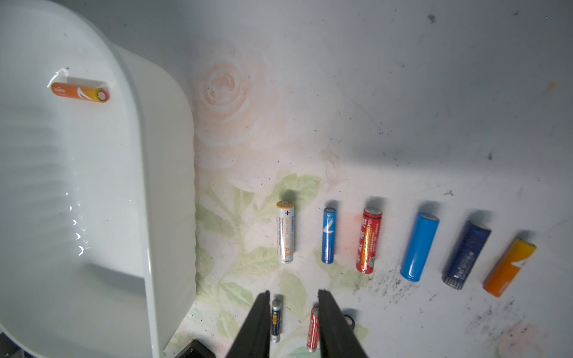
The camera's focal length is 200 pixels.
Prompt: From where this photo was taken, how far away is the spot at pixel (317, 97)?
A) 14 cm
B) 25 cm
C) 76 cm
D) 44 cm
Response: A

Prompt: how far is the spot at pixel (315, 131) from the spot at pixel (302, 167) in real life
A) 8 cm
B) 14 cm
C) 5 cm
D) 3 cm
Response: D

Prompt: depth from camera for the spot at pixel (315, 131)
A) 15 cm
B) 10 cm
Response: A

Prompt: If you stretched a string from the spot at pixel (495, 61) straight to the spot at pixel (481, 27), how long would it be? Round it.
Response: 2 cm

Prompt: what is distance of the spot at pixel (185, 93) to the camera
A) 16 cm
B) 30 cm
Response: A

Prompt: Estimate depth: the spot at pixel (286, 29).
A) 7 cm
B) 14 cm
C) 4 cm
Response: B

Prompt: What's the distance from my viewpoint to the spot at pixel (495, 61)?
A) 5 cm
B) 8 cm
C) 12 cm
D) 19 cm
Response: C

